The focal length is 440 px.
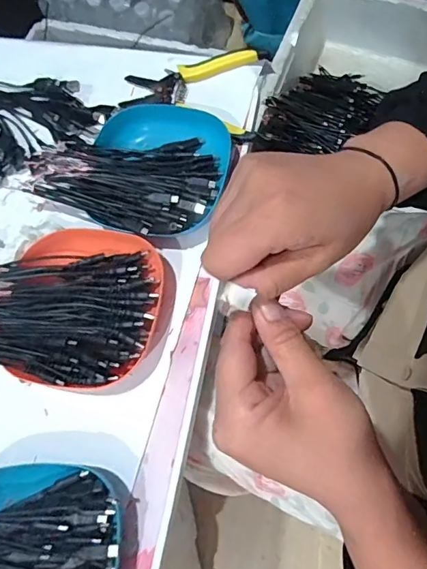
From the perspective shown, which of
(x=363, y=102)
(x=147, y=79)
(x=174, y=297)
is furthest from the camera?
(x=363, y=102)

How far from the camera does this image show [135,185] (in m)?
0.435

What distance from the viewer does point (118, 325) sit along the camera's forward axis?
40.8 cm

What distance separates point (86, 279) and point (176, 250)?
3.25 inches

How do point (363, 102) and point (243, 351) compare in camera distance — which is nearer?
point (243, 351)

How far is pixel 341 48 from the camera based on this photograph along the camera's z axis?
0.835 metres

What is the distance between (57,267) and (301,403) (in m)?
0.298

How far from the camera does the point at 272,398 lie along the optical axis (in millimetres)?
226

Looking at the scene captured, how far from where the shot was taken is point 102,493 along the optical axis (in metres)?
0.387

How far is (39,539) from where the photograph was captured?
393 mm

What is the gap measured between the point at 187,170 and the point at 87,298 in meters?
0.151

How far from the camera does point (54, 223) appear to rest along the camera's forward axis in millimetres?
479

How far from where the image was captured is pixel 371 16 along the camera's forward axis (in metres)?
0.740

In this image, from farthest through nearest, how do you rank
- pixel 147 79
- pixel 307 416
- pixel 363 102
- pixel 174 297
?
pixel 363 102 > pixel 147 79 > pixel 174 297 > pixel 307 416

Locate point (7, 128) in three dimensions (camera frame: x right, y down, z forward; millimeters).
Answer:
(-213, -177, 523)

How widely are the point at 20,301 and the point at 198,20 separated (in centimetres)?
85.3

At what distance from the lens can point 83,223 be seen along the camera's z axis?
1.570 feet

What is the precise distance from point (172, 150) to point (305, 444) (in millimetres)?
335

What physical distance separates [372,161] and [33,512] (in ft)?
1.200

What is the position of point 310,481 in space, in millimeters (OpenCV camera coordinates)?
(50, 94, 223)

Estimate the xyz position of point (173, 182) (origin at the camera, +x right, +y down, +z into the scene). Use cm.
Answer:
(-3.3, -10.3, 43.6)

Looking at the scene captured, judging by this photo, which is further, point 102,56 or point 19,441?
point 102,56
